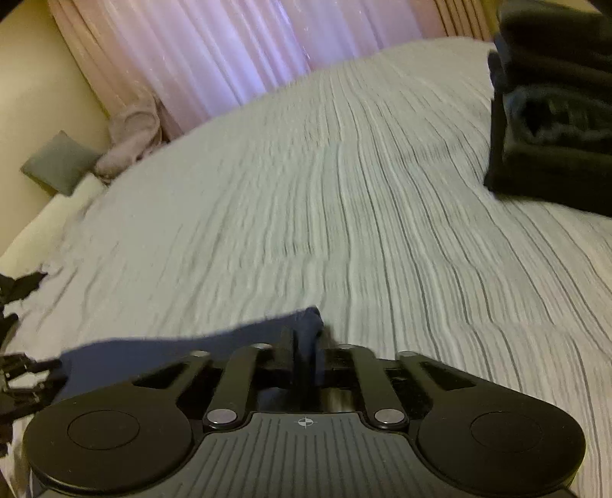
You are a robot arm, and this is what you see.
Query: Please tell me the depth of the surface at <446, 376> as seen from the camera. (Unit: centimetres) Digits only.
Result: 7
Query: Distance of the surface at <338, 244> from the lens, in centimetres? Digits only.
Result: 23
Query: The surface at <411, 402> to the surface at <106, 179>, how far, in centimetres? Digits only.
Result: 181
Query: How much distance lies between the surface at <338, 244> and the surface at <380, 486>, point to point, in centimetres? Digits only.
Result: 20
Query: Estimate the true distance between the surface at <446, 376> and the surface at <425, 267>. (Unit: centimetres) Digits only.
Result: 12
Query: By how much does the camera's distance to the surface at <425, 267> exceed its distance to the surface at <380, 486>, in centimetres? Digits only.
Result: 14
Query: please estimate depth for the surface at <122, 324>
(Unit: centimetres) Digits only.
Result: 30
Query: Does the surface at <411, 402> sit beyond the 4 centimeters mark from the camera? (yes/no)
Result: yes
